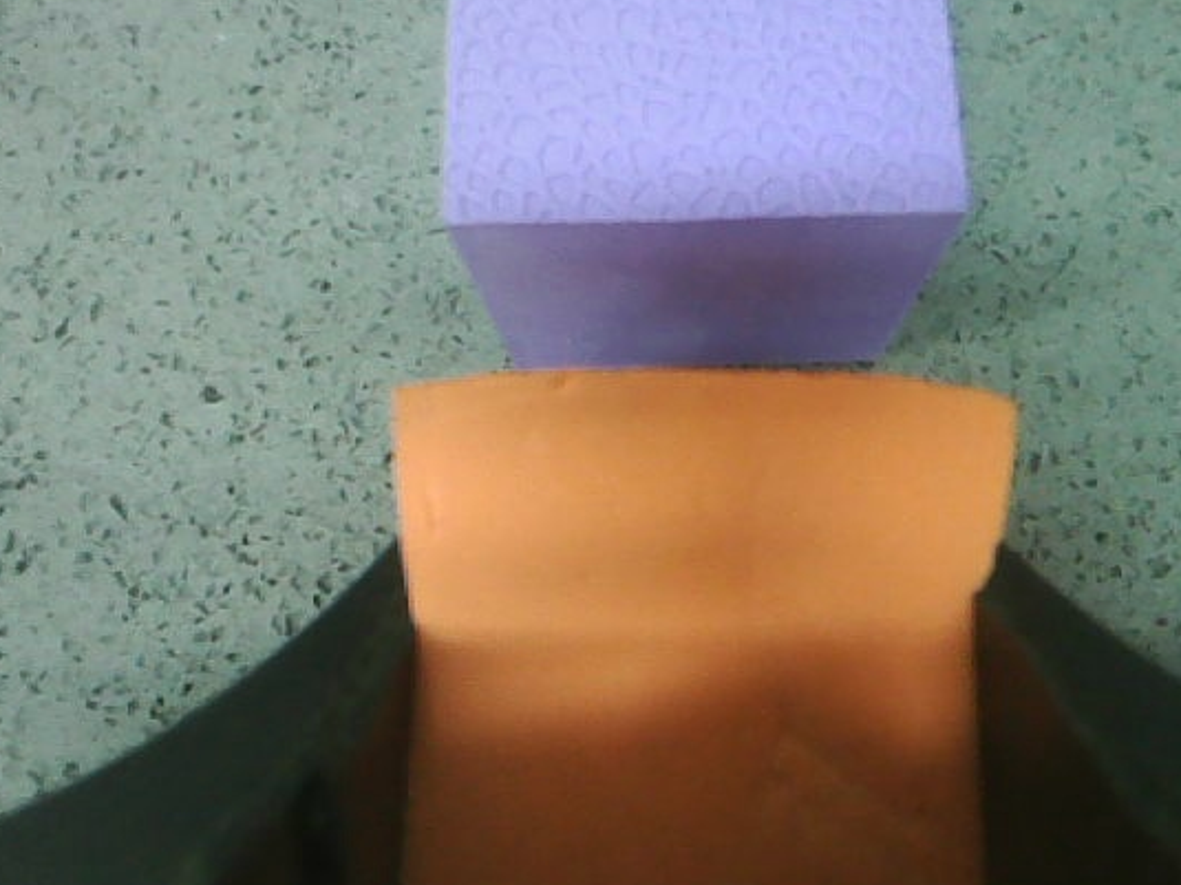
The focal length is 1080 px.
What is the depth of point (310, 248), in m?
0.185
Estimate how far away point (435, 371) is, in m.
0.178
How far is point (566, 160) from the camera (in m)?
0.125
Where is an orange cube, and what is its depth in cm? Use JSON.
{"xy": [703, 588], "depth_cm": 8.9}
